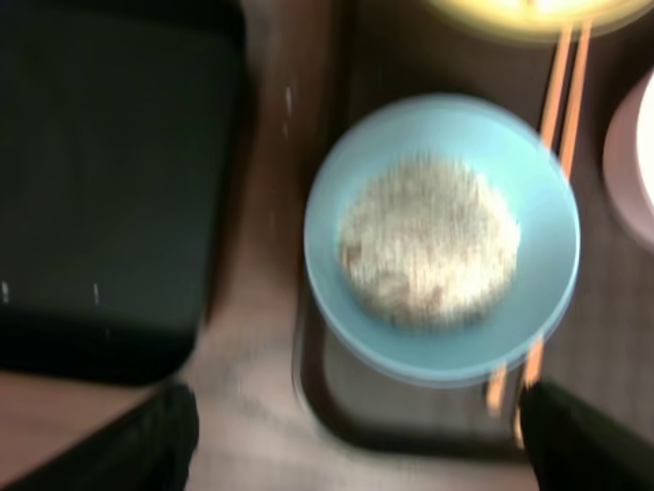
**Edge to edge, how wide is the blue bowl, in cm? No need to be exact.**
Maybe 13 centimeters.

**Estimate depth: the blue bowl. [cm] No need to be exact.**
Its depth is about 23 centimeters.

